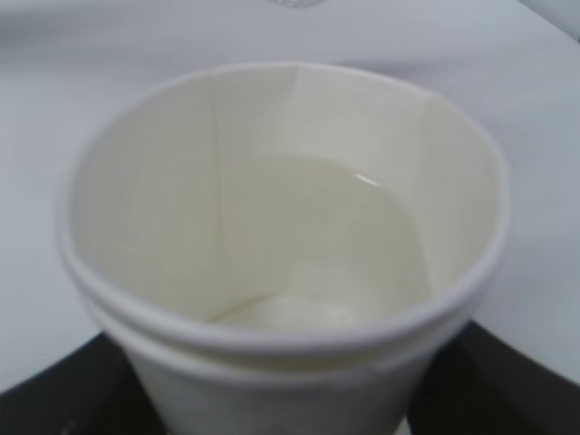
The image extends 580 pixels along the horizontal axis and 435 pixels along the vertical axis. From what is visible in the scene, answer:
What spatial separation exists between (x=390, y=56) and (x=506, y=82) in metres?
0.09

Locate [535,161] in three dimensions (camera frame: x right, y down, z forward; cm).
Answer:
(14.3, -2.3, 26.5)

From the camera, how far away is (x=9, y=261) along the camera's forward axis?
21.1 cm

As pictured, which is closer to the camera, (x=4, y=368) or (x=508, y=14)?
(x=4, y=368)

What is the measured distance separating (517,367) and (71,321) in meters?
0.18

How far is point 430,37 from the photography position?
0.37 meters

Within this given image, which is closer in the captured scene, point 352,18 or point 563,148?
point 563,148

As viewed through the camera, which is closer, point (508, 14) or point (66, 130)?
point (66, 130)

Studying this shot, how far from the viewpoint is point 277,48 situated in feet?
1.17

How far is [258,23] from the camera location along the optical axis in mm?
384

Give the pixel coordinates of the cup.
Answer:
(272, 344)

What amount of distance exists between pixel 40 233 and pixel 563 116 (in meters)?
0.32

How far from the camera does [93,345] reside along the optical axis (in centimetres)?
7.9

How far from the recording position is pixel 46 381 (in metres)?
0.07

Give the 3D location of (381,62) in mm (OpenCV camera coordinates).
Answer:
(68, -107, 342)

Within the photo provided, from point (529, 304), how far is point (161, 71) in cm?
27.9

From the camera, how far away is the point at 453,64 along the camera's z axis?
340 millimetres

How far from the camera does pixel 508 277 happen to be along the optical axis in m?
0.21
